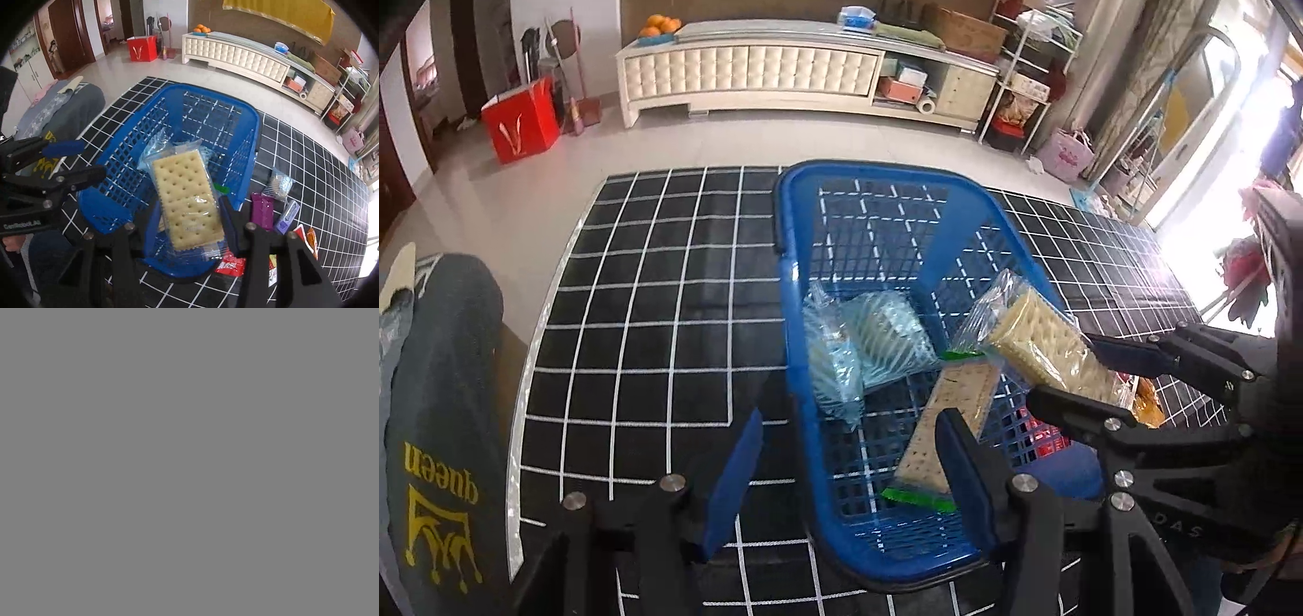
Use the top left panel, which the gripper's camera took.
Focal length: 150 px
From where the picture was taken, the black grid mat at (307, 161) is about 0.312 m away.
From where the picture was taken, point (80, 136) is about 0.336 m away.
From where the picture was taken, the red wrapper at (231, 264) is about 0.199 m away.
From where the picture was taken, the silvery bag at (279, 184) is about 0.254 m away.
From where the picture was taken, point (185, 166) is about 0.120 m away.
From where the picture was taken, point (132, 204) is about 0.252 m away.
